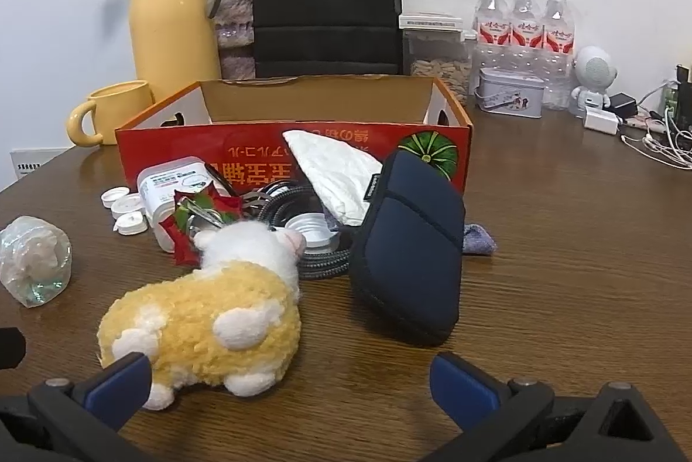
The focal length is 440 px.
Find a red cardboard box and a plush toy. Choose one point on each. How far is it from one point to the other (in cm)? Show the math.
Red cardboard box: pixel (233, 125), depth ≈ 36.2 cm
Plush toy: pixel (223, 323), depth ≈ 18.4 cm
Gap across the image ≈ 13.9 cm
Depth gap = 36.2 - 18.4 = 17.8 cm
Straight-line distance = sqrt(gap across the image^2 + depth gap^2) = sqrt(13.9^2 + 17.8^2) = 22.6 cm
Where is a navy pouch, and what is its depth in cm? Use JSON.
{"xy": [405, 270], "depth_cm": 22.3}
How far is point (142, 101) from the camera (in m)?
0.585
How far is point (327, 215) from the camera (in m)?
0.298
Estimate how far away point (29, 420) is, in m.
0.074
